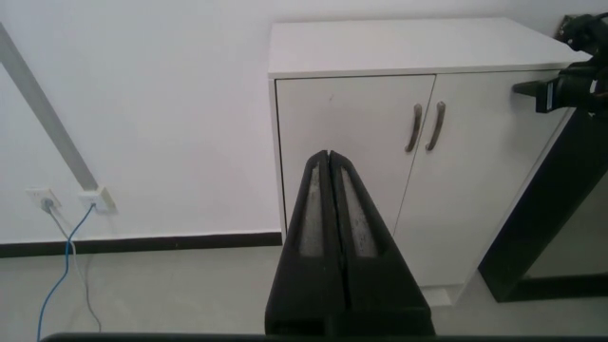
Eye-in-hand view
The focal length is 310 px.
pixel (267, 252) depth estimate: 110.9 centimeters
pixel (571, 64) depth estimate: 45.9 centimeters
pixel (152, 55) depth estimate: 69.6 centimeters
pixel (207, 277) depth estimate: 104.4 centimeters
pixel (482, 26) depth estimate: 63.4 centimeters
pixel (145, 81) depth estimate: 73.1 centimeters
